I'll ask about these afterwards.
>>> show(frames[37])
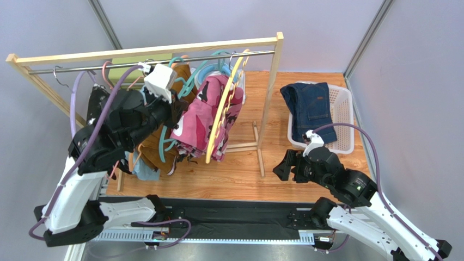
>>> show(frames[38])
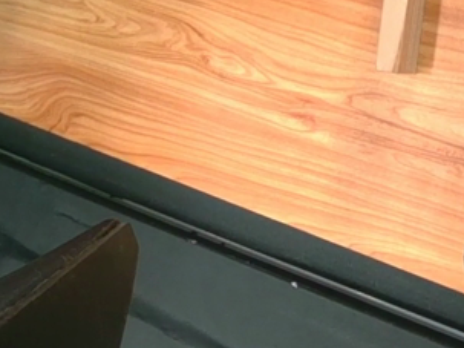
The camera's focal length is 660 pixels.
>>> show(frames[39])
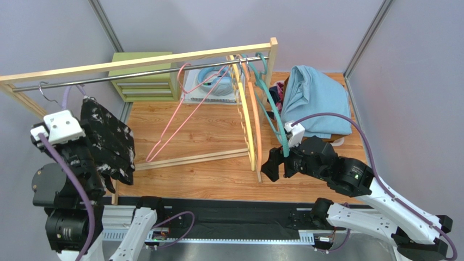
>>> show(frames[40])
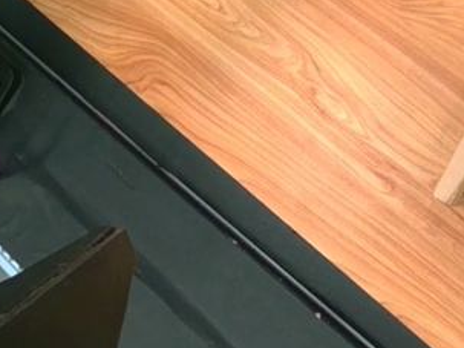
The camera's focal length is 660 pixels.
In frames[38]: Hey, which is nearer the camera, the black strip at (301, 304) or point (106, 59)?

The black strip at (301, 304).

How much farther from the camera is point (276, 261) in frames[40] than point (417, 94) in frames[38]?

9.9cm.

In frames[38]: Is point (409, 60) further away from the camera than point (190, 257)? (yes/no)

No.

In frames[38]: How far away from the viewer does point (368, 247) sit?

Approximately 33.2cm.

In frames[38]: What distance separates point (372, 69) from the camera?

Approximately 32.0cm.

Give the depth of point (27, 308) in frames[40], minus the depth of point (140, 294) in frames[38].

-32.2cm.

